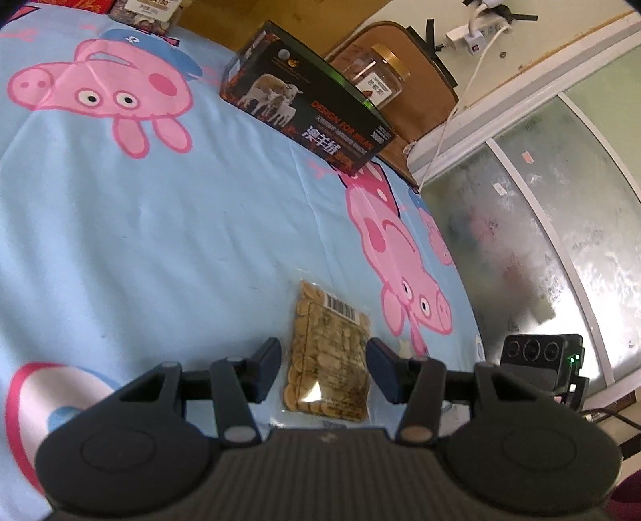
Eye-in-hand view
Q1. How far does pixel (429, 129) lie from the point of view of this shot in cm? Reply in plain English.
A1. Relative to the camera, pixel (429, 129) sits at a depth of 69.4 cm.

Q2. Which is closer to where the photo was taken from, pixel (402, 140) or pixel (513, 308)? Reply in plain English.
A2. Between pixel (402, 140) and pixel (513, 308), the one that comes first in depth is pixel (513, 308).

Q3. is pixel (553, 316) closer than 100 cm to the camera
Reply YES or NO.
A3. YES.

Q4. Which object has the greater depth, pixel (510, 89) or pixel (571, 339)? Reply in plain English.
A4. Of the two, pixel (510, 89) and pixel (571, 339), the farther is pixel (510, 89).

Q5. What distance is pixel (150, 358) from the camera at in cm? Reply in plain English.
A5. From the viewpoint of this photo, pixel (150, 358) is 10.4 cm away.

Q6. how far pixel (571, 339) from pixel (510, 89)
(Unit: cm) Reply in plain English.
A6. Pixel (571, 339) and pixel (510, 89) are 71.7 cm apart.

